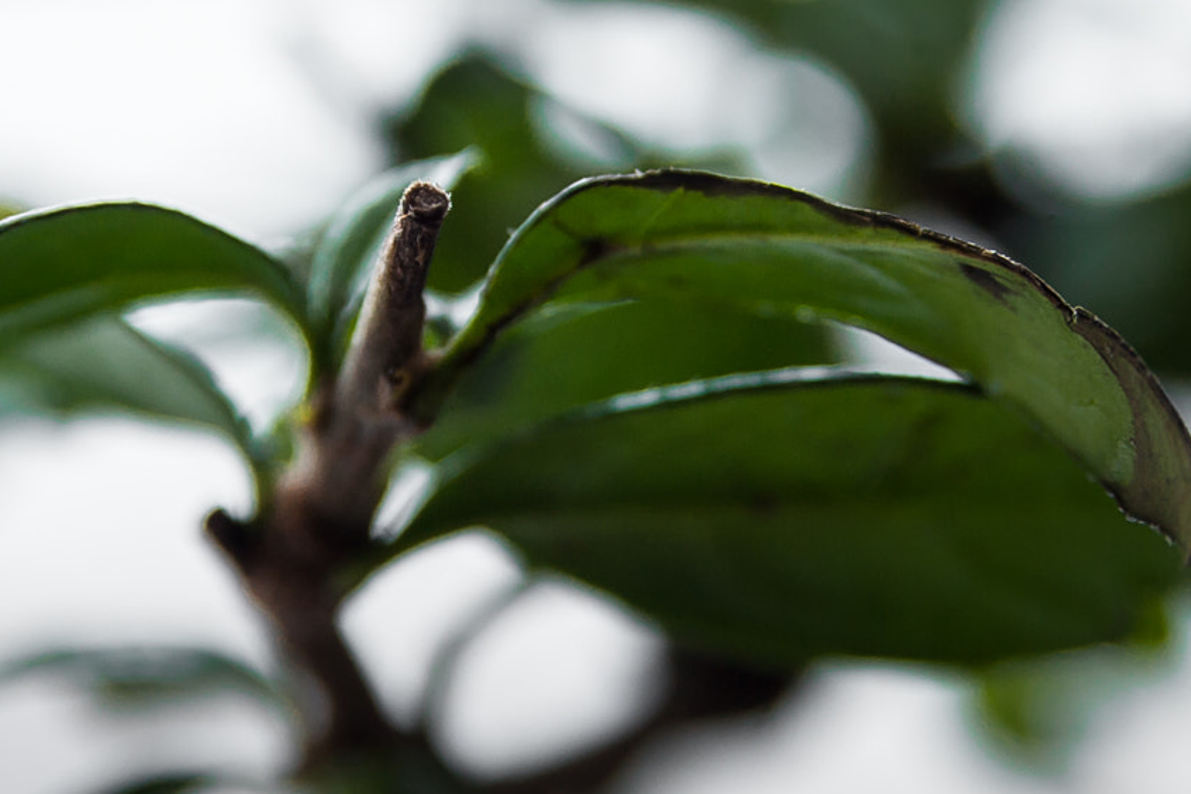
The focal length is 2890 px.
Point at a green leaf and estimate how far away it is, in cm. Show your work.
Pixel: (818, 517)
Endpoints: (435, 483), (1183, 564)
Span in pixels = √((1183 − 435)² + (564 − 483)²) = 752 px
Physical span ≈ 2.7 cm
Distance from the camera = focal length × physical span ÷ span in pixels = 2890 × 2.7 ÷ 752 = 10.4 cm
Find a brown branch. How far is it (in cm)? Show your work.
Pixel: (341, 489)
Endpoints: (305, 762), (416, 182)
Span in pixels = √((416 − 305)² + (762 − 182)²) = 591 px
Physical span ≈ 2.0 cm
Distance from the camera = focal length × physical span ÷ span in pixels = 2890 × 2.0 ÷ 591 = 9.8 cm
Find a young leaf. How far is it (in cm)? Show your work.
Pixel: (852, 293)
Endpoints: (529, 222), (1183, 425)
Span in pixels = √((1183 − 529)² + (425 − 222)²) = 685 px
Physical span ≈ 2.0 cm
Distance from the camera = focal length × physical span ÷ span in pixels = 2890 × 2.0 ÷ 685 = 8.4 cm
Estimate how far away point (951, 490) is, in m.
0.106
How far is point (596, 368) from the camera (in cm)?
10.7
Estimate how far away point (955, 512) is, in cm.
10.6
